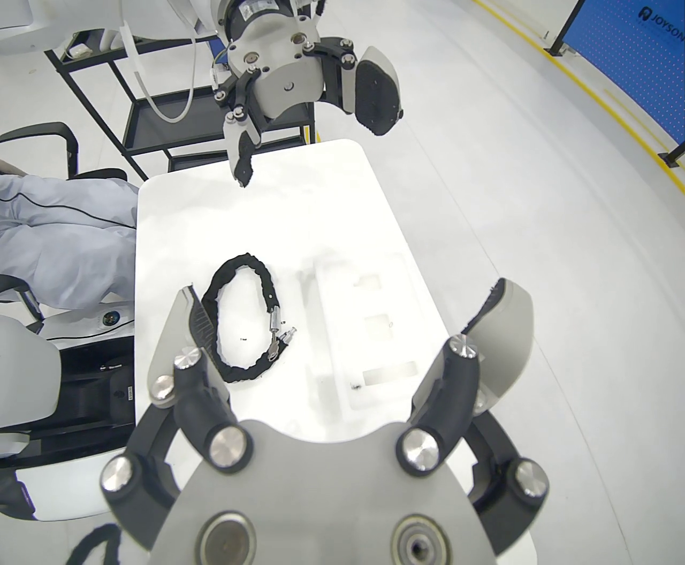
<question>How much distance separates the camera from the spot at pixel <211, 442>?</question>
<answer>5.7 cm</answer>
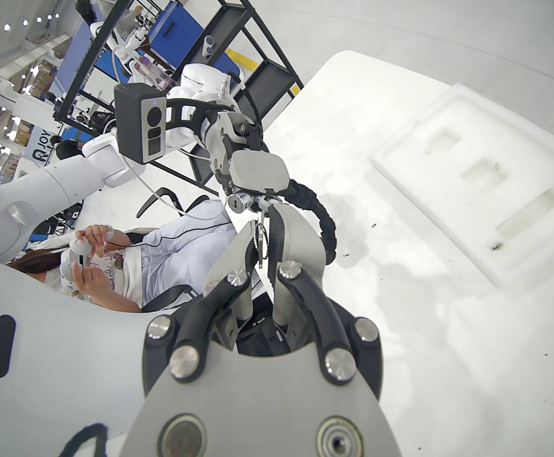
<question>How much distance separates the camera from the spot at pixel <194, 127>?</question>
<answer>27.0 cm</answer>
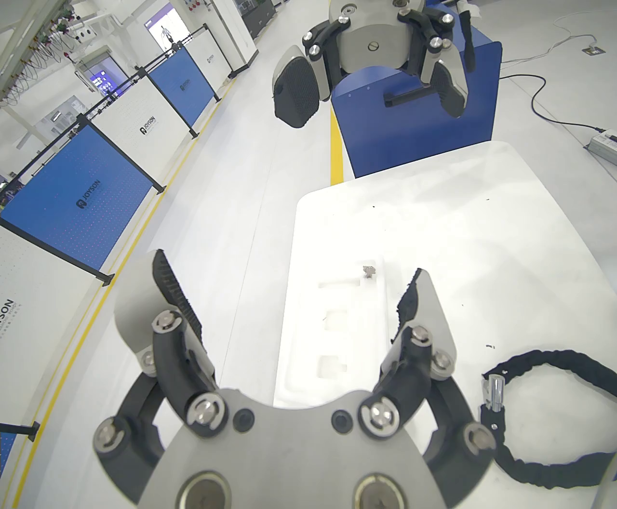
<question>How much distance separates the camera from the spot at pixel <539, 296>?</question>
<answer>36.2 cm</answer>
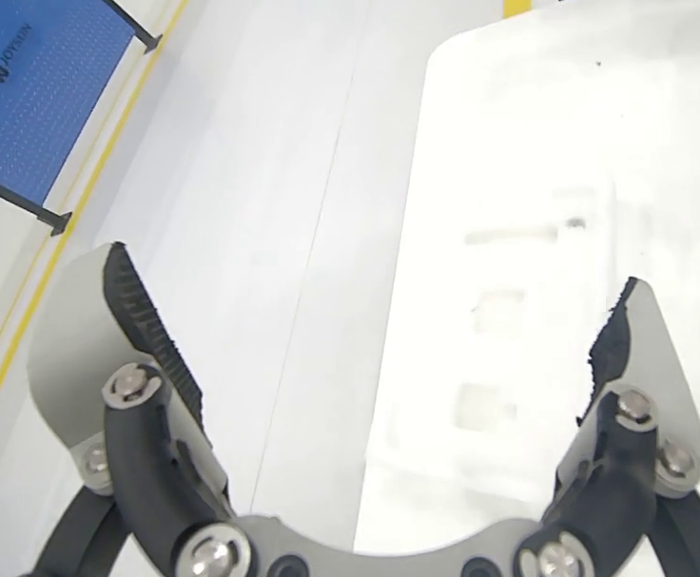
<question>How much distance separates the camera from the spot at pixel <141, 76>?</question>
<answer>306.8 cm</answer>
